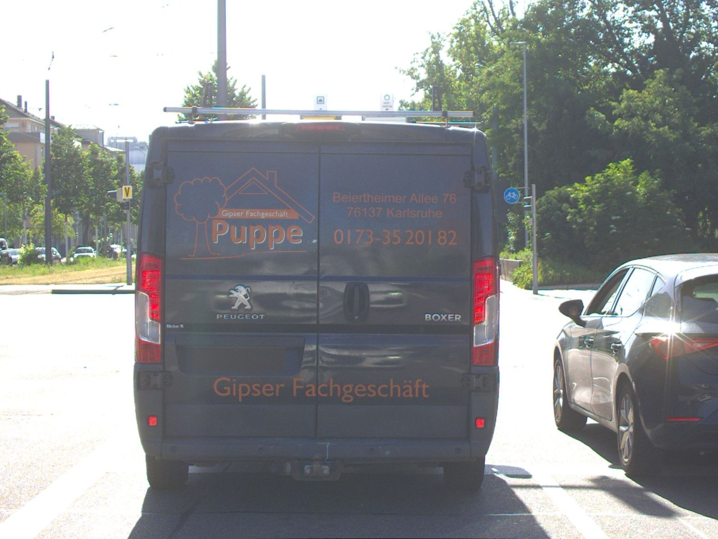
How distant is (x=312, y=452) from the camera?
26.9ft

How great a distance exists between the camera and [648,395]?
9.58m

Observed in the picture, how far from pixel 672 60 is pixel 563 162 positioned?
26.2 ft

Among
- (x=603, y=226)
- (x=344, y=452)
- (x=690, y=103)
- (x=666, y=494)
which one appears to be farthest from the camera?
(x=690, y=103)

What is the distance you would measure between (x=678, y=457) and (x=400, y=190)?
99.0 inches

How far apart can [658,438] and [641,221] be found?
144 feet

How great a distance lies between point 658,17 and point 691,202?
1358 cm

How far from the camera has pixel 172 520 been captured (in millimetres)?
8389

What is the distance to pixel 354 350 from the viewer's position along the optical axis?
8264 millimetres

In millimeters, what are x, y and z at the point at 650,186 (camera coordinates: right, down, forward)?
(10007, -2815, 52590)

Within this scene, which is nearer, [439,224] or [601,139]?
[439,224]

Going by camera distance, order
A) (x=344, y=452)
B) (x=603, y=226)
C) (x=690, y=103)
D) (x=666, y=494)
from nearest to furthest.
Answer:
(x=344, y=452), (x=666, y=494), (x=603, y=226), (x=690, y=103)

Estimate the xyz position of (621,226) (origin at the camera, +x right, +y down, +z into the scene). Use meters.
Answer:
(9.01, -1.48, 52.69)

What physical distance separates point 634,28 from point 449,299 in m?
63.8

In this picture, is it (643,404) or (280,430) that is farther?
(643,404)

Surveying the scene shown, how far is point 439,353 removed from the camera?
822cm

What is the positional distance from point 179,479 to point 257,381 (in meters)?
1.04

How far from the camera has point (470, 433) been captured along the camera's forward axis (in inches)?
325

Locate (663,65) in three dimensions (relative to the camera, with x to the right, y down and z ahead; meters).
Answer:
(12.76, -8.49, 64.38)

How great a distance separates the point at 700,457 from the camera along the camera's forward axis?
30.0ft

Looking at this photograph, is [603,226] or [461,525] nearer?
[461,525]

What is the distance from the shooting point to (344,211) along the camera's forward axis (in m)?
8.18

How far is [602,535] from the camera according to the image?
8032mm
